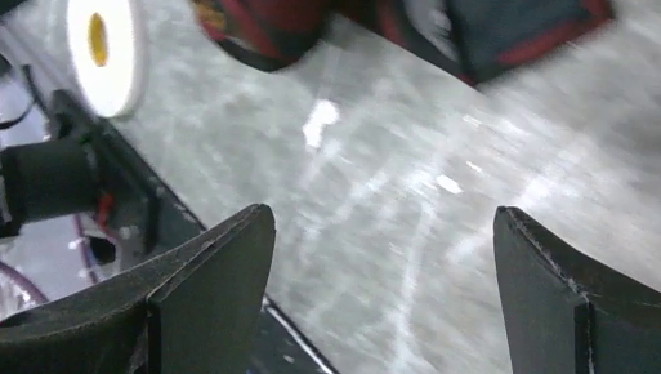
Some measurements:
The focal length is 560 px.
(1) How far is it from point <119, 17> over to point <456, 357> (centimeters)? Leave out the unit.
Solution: 33.7
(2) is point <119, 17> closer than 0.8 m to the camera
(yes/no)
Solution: Yes.
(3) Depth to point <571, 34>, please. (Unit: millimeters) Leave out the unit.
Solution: 173
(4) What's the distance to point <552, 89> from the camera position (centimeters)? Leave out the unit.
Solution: 18.6
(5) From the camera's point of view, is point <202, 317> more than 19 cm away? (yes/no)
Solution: No.
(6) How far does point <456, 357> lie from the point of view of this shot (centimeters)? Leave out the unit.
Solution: 24.3
